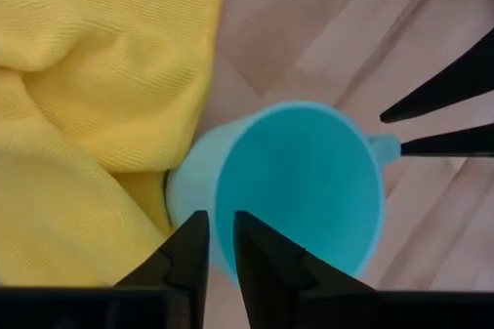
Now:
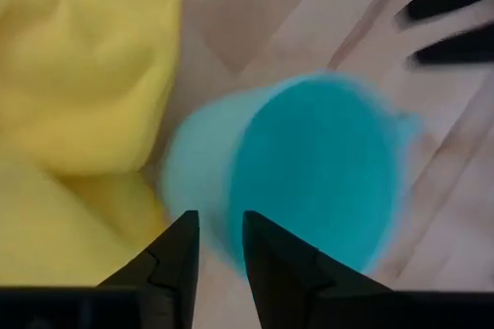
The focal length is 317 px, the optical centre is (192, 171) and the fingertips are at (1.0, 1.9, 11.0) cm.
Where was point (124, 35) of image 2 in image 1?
[168, 62]
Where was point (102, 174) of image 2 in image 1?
[145, 171]
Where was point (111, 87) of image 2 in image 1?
[155, 103]
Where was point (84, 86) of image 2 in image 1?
[134, 102]
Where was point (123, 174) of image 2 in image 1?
[161, 171]
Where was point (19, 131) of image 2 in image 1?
[83, 134]
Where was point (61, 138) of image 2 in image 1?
[114, 142]
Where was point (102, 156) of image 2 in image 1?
[145, 158]
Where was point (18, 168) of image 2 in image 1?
[81, 164]
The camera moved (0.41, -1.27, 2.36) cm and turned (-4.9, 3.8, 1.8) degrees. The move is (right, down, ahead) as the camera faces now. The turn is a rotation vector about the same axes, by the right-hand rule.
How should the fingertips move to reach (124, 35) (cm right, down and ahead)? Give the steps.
Same point in image 1: (168, 62)
Lens distortion: small
With the camera's turn undone = (168, 62) rotated by (4.9, -3.8, -1.8) degrees = (142, 31)
Disparity in x = 142 − 124 = 18 px
Pixels from centre = 142 − 192 = -50 px
Depth = (focal length × move right − pixels from centre × move ahead) / disparity = (317 × 0.41 − (-50) × 2.36) / 18 = (129.97 − (-118)) / 18 = 247.97 / 18 = 13.8 cm
Right of the camera = (x − centre x) × depth / focal length = (124 − 192) × 13.8 / 317 = -3.0 cm
Down from the camera = (y − centre y) × depth / focal length = (35 − 171) × 13.8 / 317 = -5.9 cm
Offset = (right, down, depth) − fingertips = (-3.0, -5.9, 13.8) − (1.0, 1.9, 11.0) = (-4.0, -7.8, 2.8) cm
Between the fingers? no
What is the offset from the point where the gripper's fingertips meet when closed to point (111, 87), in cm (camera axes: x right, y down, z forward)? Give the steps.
Same point in image 1: (155, 103)
Lens distortion: small
With the camera's turn undone = (155, 103) rotated by (4.9, -3.8, -1.8) degrees = (130, 75)
Disparity in x = 130 − 111 = 19 px
Pixels from centre = 130 − 192 = -62 px
Depth = (focal length × move right − pixels from centre × move ahead) / disparity = (317 × 0.41 − (-62) × 2.36) / 19 = (129.97 − (-146.32)) / 19 = 276.29 / 19 = 14.5 cm
Right of the camera = (x − centre x) × depth / focal length = (111 − 192) × 14.5 / 317 = -3.7 cm
Down from the camera = (y − centre y) × depth / focal length = (87 − 171) × 14.5 / 317 = -3.8 cm
Offset = (right, down, depth) − fingertips = (-3.7, -3.8, 14.5) − (1.0, 1.9, 11.0) = (-4.7, -5.7, 3.5) cm
Between the fingers? no
